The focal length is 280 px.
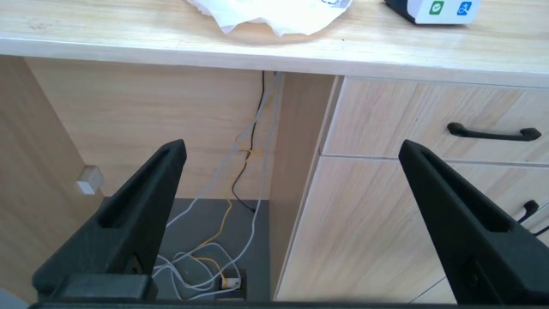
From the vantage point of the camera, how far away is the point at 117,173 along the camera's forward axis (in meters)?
1.15

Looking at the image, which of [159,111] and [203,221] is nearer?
[159,111]

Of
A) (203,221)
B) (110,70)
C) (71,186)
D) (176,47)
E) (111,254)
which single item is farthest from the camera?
(203,221)

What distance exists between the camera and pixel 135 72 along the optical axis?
2.691 ft

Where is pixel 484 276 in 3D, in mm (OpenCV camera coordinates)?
(60, 33, 79)

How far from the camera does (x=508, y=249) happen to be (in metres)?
0.08

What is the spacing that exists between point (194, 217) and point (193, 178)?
16.7cm

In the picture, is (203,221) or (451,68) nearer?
(451,68)

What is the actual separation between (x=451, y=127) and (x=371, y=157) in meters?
0.11

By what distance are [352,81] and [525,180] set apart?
1.406ft

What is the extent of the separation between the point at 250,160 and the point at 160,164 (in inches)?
38.21

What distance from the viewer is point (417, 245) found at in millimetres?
614

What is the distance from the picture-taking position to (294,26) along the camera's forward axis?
12.24 inches

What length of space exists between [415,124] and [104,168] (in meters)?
1.13

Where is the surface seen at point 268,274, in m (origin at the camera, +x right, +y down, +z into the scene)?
(-0.008, 0.432, 1.079)

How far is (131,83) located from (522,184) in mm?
978

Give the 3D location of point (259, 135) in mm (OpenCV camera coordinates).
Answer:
(-40, -86, 989)

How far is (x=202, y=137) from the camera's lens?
1.00 metres

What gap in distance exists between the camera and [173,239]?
112.8 centimetres

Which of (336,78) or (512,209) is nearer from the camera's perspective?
(336,78)

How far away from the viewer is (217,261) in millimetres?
1090

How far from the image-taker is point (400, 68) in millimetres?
326

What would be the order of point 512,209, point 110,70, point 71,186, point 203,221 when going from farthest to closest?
point 203,221
point 71,186
point 110,70
point 512,209
